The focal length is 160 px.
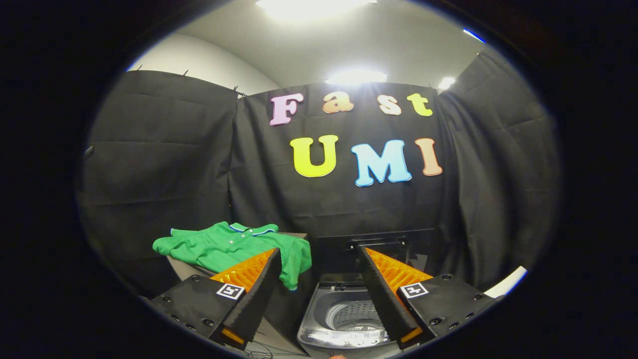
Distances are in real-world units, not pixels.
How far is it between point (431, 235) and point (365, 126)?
92.5 centimetres

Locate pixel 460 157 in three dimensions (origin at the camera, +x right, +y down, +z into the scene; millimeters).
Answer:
(935, -225, 803)

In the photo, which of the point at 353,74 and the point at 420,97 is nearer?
the point at 420,97

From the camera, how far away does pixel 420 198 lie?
0.943 metres

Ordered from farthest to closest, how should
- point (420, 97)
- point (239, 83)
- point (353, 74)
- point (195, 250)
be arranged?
point (353, 74), point (239, 83), point (420, 97), point (195, 250)

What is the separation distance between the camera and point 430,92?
3.309 feet

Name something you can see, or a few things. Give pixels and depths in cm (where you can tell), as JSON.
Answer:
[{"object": "washing machine", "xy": [343, 319]}, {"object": "green shirt", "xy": [234, 245], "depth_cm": 34.3}, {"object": "table", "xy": [185, 269]}, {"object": "black cloth wall", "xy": [165, 164]}]

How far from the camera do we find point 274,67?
190.7cm

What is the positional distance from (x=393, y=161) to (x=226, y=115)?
128.8 centimetres

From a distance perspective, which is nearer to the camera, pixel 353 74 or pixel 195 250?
pixel 195 250

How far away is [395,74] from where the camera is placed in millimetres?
1975

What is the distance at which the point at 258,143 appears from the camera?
1103 millimetres

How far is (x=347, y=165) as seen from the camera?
1068mm

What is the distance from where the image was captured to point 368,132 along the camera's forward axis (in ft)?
3.415

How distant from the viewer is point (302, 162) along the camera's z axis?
3.656ft

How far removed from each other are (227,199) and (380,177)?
105.5cm

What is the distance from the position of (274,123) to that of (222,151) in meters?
0.458

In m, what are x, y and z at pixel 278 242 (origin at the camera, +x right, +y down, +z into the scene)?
(-0.109, 0.156, 0.370)
